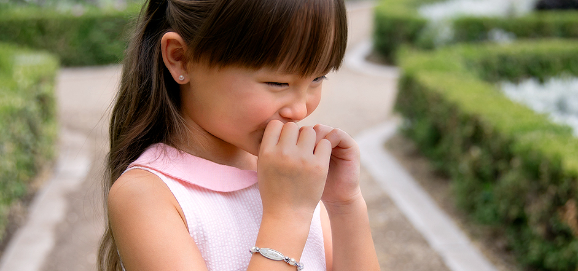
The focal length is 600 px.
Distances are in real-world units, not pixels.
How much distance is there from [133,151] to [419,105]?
5050 mm

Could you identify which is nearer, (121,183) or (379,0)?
(121,183)

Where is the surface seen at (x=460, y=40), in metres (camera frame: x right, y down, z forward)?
(2.81, -1.56, 10.05)

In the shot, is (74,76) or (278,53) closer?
(278,53)

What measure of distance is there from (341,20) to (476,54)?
6.76 metres

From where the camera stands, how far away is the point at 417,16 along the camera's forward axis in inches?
412

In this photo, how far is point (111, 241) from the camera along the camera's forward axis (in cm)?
157

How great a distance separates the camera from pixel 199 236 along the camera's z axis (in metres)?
1.28

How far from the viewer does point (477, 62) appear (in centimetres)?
752

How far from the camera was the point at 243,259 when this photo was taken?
4.31 ft

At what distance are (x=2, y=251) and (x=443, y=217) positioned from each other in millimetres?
3405

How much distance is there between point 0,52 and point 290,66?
6.41 m

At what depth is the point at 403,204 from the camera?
523 cm

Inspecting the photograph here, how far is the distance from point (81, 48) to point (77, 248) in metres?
6.74

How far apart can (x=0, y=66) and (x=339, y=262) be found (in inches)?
231

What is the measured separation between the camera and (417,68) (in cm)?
664

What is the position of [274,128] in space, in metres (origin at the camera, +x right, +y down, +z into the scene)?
(-0.03, -0.01, 1.21)

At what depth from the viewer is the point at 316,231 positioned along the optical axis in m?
1.49

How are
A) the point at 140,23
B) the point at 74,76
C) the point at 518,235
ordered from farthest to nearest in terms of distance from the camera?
the point at 74,76 → the point at 518,235 → the point at 140,23

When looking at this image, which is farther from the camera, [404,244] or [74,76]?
[74,76]

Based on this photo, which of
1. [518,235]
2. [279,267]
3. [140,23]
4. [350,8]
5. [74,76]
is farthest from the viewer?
[350,8]

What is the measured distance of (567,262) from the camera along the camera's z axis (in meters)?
3.60

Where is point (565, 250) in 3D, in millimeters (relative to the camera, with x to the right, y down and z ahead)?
(1620, 674, 3615)
